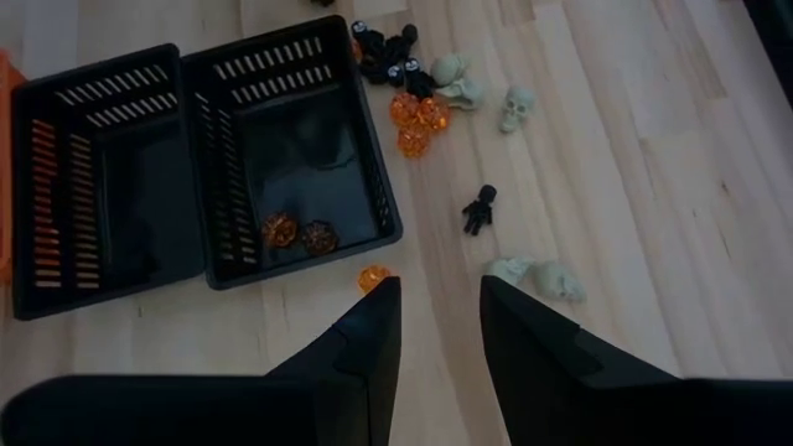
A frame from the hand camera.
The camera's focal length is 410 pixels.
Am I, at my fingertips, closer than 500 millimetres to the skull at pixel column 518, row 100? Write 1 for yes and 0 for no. 1
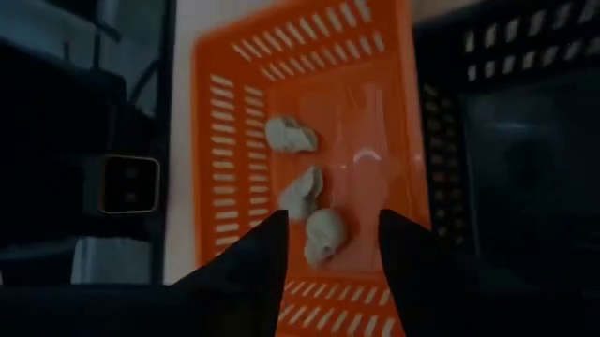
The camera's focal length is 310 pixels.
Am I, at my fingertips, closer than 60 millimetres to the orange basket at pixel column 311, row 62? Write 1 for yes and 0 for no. 0
